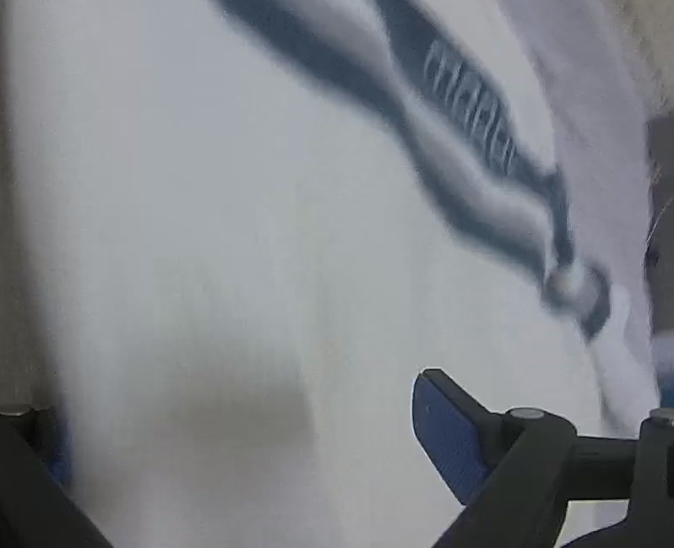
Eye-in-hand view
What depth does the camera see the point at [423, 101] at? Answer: ~38.5 centimetres
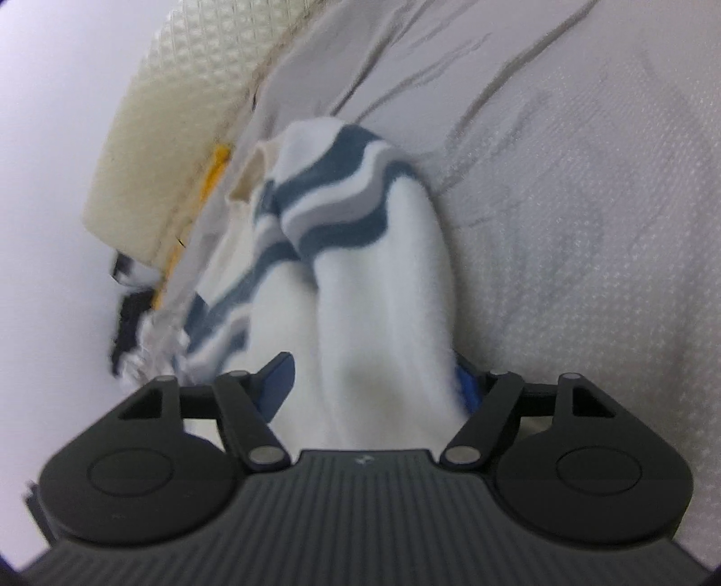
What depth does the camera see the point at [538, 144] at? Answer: ~18.1 centimetres
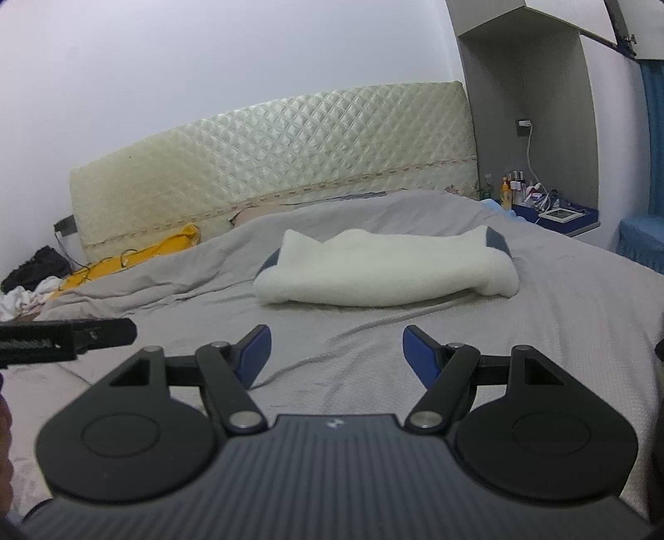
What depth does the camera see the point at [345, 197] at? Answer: ~113.9 centimetres
